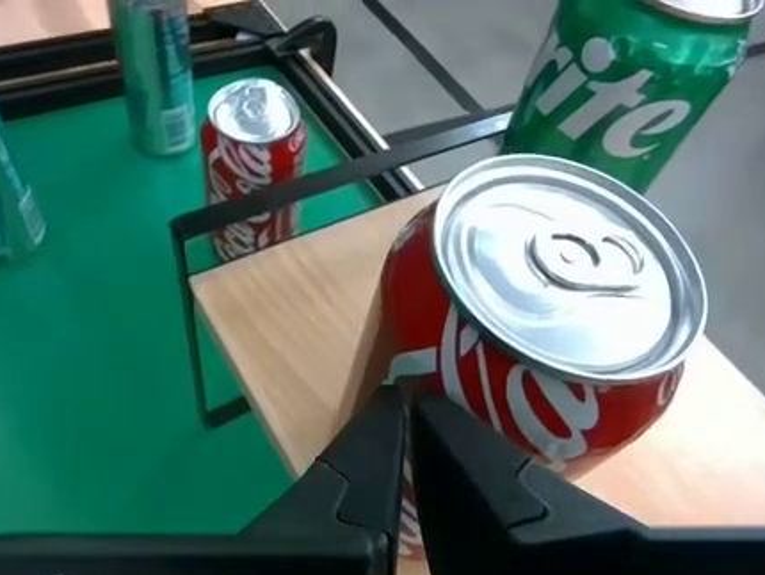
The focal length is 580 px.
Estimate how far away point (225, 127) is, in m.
0.328
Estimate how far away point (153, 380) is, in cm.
36.7
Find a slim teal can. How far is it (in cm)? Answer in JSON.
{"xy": [148, 86], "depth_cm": 42.0}
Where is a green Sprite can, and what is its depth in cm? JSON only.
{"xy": [639, 59], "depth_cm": 18.4}
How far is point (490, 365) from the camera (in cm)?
10.5
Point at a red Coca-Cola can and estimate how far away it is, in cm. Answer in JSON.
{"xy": [251, 125], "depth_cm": 33.1}
